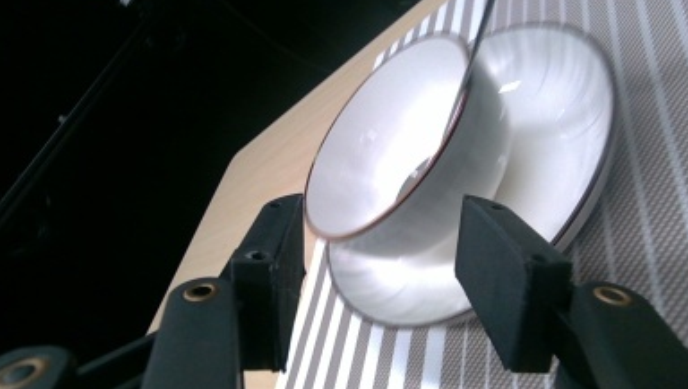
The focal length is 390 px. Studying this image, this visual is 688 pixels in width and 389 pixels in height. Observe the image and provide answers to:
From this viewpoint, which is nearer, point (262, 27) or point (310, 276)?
point (310, 276)

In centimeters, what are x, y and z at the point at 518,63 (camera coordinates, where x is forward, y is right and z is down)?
(22.4, 10.1, -7.6)

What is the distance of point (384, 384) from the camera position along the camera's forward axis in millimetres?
207

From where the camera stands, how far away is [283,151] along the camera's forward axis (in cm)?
57.2

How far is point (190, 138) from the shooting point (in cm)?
142.2

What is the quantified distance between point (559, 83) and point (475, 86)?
0.254 ft

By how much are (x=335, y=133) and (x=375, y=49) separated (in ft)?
0.95

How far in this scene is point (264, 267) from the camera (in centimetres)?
7.1

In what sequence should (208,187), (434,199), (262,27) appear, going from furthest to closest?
(262,27)
(208,187)
(434,199)

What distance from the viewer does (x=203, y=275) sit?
576 mm

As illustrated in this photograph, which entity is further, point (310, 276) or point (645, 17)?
point (310, 276)

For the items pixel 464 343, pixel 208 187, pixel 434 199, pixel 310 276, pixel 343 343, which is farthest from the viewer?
pixel 208 187

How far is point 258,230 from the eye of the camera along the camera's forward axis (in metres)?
0.08

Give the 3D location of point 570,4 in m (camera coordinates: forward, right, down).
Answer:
(0.242, 0.141, -0.119)

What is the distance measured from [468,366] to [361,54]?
44.2 cm

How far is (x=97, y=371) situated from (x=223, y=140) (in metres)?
1.52

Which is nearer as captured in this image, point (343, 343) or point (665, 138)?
point (665, 138)

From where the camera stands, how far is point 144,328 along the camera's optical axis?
3.894 ft

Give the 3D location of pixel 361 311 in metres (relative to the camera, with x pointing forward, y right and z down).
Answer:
(0.200, 0.009, 0.060)

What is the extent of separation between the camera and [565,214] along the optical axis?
0.547ft

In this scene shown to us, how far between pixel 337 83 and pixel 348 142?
0.33 m

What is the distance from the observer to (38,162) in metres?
1.08

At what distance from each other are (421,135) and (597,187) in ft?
0.32
